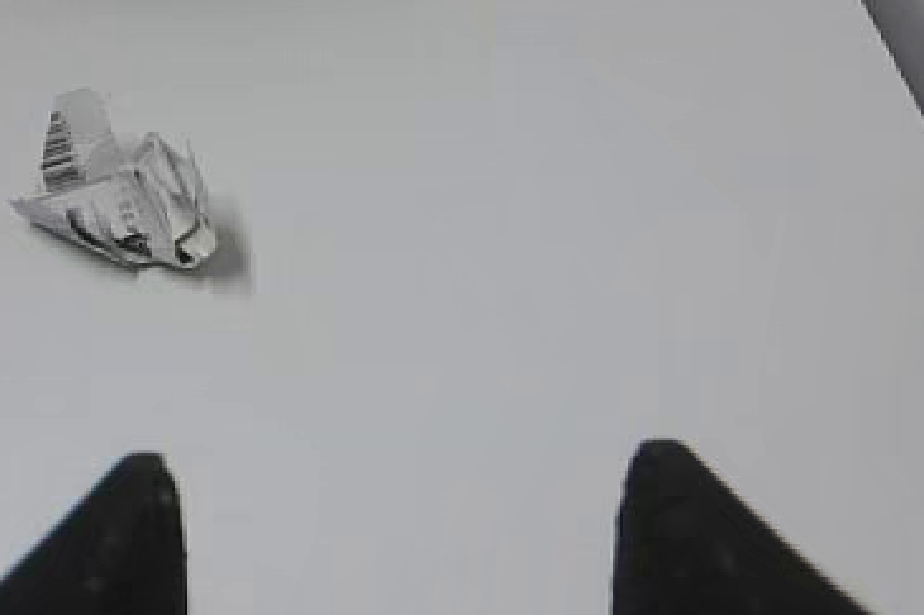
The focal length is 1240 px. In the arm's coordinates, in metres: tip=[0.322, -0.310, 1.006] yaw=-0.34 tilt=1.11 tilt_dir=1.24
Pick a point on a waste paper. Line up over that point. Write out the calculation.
Waste paper: pixel (120, 198)
Going straight down, the gripper lands: below the image
Gap right in the image ≈ -0.098 m
Gap up in the image ≈ 0.237 m
Image right, in the arm's axes = (cos(yaw), sin(yaw)) = (cos(-0.34), sin(-0.34)) = (0.943, -0.333)
Image up, in the arm's axes = (-sin(yaw), cos(yaw)) = (0.333, 0.943)
Move = gap right × image right + gap up × image up = -0.098 × (0.943, -0.333) + 0.237 × (0.333, 0.943) = (-0.013, 0.256) m
Goal = tip + move = (0.322, -0.310) + (-0.013, 0.256) = (0.309, -0.054) m
Distance to move = √((-0.013)² + 0.256²) = 0.256 m
Lined up before the move (within 0.02 m)? 0.256 ≥ 0.02, so no
